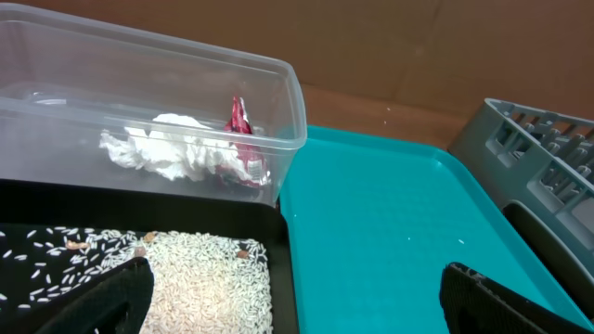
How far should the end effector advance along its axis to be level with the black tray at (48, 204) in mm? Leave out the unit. 127
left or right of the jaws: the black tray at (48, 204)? left
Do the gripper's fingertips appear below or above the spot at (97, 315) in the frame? above
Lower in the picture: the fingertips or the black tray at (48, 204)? the fingertips
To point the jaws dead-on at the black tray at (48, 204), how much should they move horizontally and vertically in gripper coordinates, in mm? 196 to the left; 57 down
